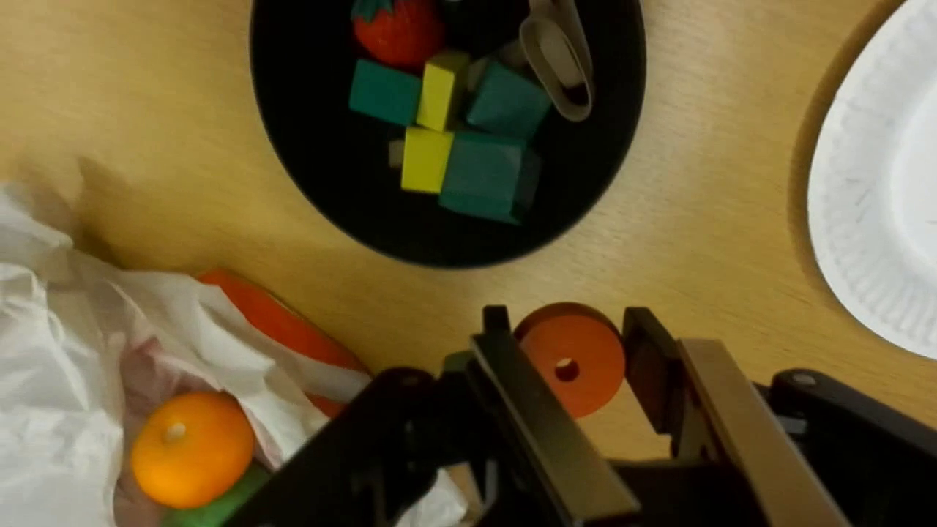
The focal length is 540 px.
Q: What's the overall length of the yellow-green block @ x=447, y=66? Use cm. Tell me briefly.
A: It's 4.0 cm long.
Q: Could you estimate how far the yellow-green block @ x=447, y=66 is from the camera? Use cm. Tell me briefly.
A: I'd say 25.9 cm.
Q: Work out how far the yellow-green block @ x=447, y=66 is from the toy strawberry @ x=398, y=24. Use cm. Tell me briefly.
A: Close to 3.0 cm.
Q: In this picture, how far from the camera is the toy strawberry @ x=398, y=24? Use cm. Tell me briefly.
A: The depth is 24.4 cm.
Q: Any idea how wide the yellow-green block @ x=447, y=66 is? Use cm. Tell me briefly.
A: Around 2.1 cm, I'd say.
